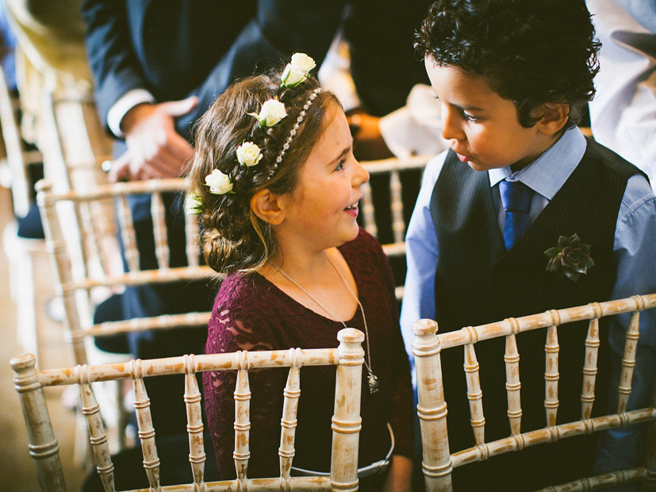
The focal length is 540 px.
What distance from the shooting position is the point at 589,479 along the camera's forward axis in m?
0.94

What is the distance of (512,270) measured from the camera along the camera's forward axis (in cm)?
102

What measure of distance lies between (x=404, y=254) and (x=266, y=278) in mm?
695

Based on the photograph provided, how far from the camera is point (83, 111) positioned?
87.5 inches

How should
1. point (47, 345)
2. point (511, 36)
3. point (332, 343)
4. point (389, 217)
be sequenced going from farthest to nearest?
point (47, 345), point (389, 217), point (332, 343), point (511, 36)

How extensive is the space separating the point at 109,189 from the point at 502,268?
3.36 feet

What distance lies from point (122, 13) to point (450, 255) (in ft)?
4.22

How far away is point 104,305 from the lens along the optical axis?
5.99 feet

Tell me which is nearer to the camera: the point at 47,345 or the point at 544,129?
the point at 544,129

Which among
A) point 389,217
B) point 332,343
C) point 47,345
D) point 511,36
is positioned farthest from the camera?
point 47,345

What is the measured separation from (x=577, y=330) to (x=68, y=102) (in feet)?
6.64

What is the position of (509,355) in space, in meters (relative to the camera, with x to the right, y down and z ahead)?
(0.29, 0.17, 0.86)

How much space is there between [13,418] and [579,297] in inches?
91.4

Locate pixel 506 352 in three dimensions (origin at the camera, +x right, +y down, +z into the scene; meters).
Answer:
(0.28, 0.17, 0.86)

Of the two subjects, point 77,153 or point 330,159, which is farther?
point 77,153

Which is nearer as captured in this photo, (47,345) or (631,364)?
(631,364)

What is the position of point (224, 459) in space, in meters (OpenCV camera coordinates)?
(-0.18, 0.37, 0.94)

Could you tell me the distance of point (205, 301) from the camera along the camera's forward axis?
1720mm

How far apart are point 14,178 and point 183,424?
182 cm

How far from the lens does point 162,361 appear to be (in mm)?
784

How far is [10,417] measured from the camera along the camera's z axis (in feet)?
7.62

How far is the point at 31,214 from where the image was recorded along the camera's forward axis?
2188 millimetres

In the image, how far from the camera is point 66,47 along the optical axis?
6.67ft
